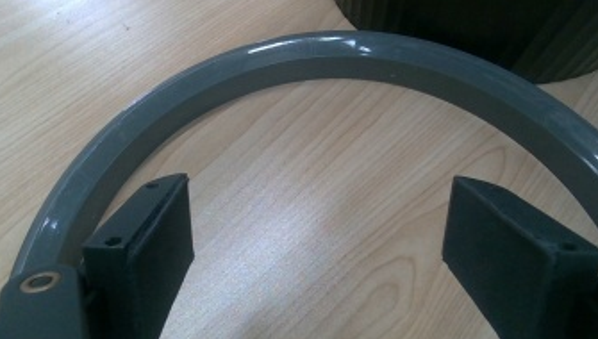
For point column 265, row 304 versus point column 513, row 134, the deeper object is point column 513, row 134.
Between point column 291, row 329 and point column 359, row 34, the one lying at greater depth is point column 359, row 34.
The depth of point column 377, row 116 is 8.0 inches.
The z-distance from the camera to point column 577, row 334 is 2.8 inches.
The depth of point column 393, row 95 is 8.2 inches.
